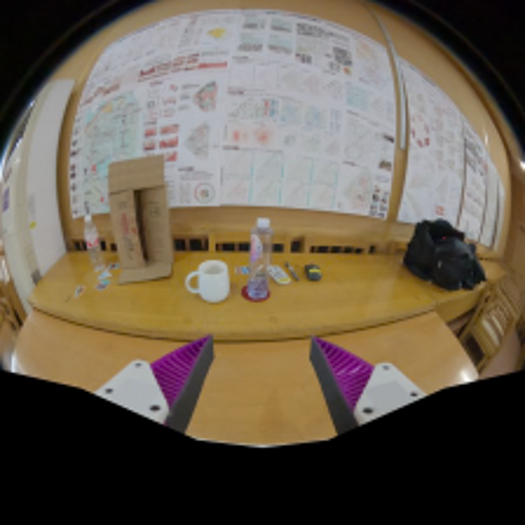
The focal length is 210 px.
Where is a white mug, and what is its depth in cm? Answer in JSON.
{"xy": [214, 280], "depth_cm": 53.1}
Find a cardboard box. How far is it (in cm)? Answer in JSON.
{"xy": [137, 188], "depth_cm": 55.4}
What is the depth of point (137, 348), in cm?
43.6
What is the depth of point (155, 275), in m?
0.65
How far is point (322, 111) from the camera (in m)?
0.66
